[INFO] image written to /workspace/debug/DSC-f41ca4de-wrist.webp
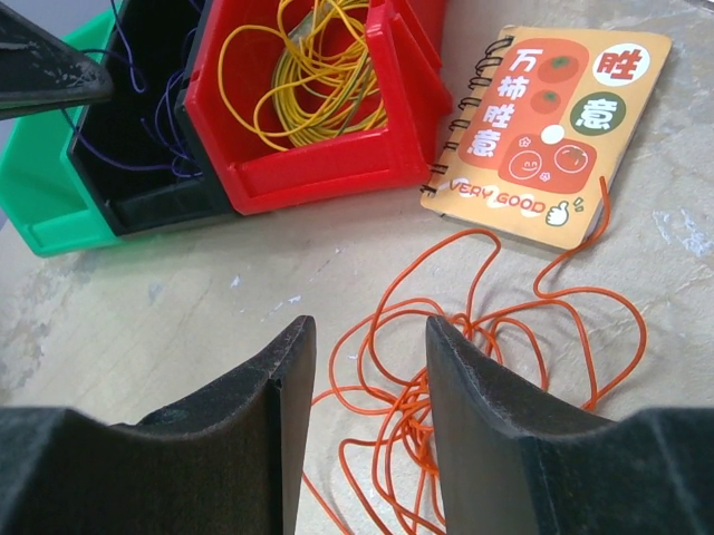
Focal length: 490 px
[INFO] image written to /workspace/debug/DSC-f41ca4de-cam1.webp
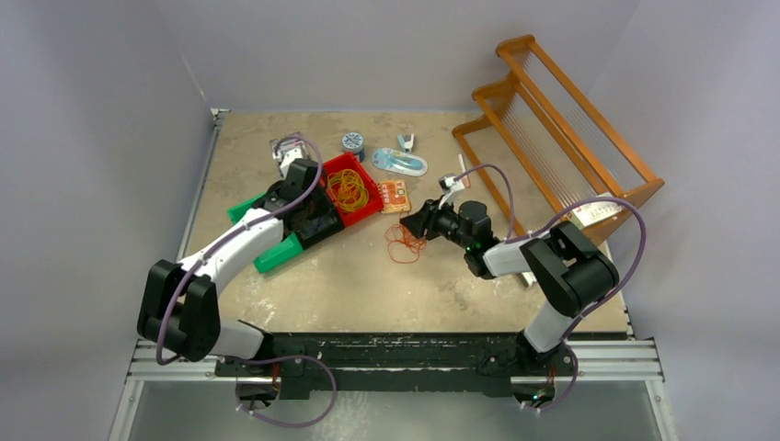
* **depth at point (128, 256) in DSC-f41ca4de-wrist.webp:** 39cm.
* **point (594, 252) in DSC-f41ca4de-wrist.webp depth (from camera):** 19cm.
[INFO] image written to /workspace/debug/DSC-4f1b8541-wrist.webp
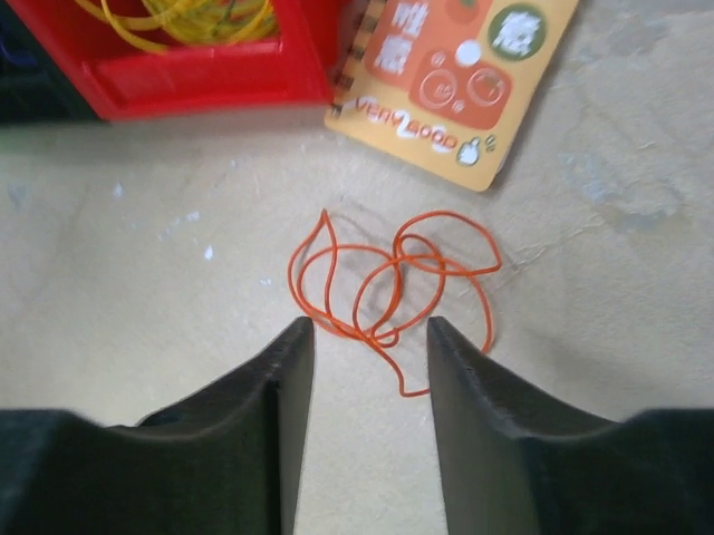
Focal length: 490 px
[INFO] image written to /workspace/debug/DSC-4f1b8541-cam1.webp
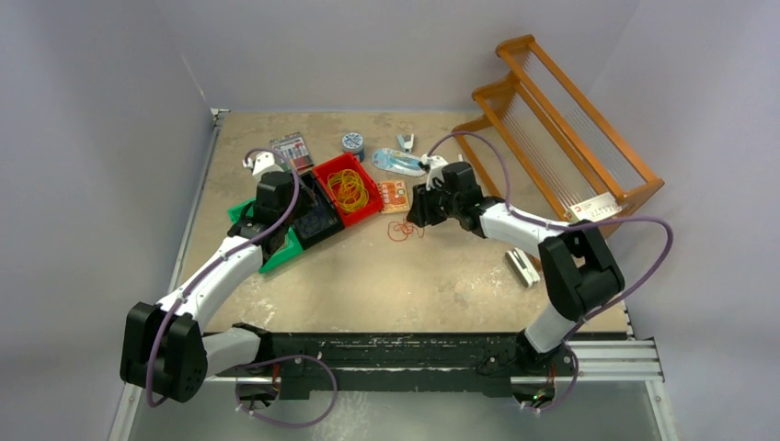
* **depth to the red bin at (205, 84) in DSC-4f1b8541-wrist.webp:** 21cm.
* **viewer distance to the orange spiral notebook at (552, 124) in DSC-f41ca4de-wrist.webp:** 21cm.
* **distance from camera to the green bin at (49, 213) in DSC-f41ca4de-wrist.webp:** 42cm.
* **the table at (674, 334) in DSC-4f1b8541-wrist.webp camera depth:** 18cm.
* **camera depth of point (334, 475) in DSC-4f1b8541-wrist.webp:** 23cm.
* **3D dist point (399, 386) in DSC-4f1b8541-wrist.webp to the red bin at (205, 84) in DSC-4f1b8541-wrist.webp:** 16cm.
